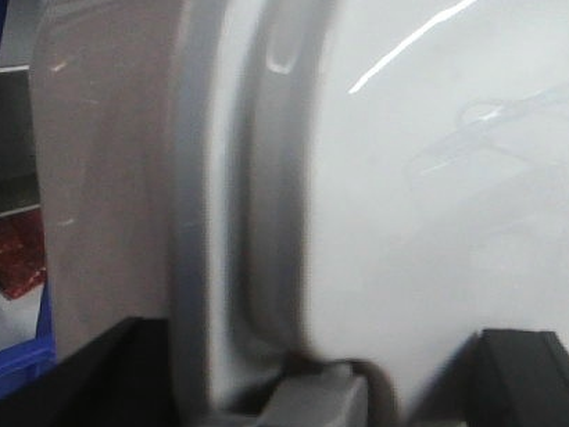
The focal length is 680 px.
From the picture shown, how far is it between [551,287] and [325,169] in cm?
5.3

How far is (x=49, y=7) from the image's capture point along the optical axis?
5.43 inches

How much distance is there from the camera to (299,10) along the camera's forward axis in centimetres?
8.2

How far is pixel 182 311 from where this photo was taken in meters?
0.092

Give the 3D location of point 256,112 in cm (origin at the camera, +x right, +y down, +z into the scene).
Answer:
(-0.3, -1.2, 8.6)

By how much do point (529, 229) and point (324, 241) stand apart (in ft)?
0.128

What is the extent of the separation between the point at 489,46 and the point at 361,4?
0.070 feet

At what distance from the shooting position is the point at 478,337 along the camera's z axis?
105 mm

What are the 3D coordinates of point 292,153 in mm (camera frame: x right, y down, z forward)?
(1, -7, 84)

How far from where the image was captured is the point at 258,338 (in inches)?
3.66

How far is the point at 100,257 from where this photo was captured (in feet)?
0.380

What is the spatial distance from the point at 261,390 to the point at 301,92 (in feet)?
0.137

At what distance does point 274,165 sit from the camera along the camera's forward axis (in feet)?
0.279

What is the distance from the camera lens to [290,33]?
0.083 m

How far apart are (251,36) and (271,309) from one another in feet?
0.113

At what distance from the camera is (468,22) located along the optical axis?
89 mm

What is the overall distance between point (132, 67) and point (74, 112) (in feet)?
0.052

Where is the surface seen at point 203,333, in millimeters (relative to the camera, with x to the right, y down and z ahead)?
(-11, 16, 91)

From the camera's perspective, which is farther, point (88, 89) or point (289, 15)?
point (88, 89)
